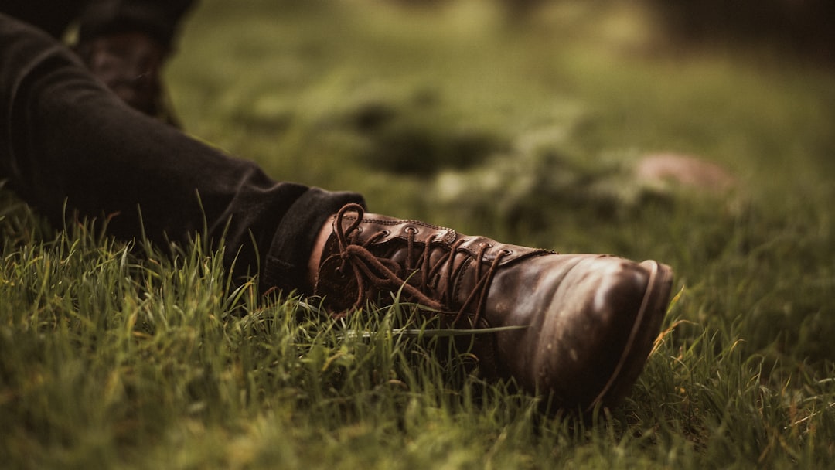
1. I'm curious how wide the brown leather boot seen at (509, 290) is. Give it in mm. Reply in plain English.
For the brown leather boot seen at (509, 290), the width is 97 millimetres.
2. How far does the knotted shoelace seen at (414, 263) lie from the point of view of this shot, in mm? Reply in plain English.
From the lens, the knotted shoelace seen at (414, 263) is about 644 millimetres away.
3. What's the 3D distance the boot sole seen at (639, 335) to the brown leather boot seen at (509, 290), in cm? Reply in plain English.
Measured point to point, the boot sole seen at (639, 335) and the brown leather boot seen at (509, 290) are 10.9 centimetres apart.
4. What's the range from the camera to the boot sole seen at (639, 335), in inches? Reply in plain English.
The range from the camera to the boot sole seen at (639, 335) is 21.0 inches.
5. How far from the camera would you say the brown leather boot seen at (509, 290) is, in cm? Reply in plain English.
Along the camera's viewing axis, the brown leather boot seen at (509, 290) is 60.2 centimetres out.
